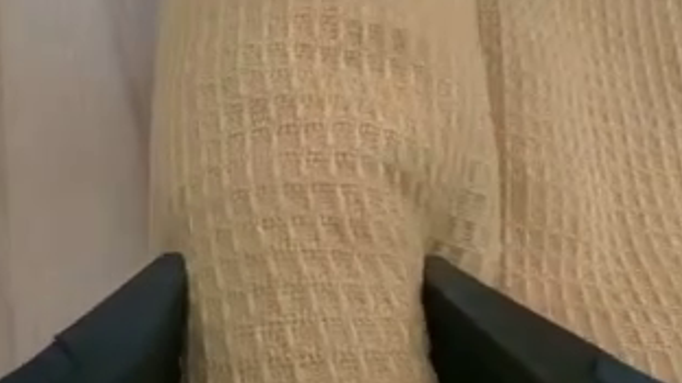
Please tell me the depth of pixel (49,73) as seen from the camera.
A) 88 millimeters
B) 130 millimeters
B
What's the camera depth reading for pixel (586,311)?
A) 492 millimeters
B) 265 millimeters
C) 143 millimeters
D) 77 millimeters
C
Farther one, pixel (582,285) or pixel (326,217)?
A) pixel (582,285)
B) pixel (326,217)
A
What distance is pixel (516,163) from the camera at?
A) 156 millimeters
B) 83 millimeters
A
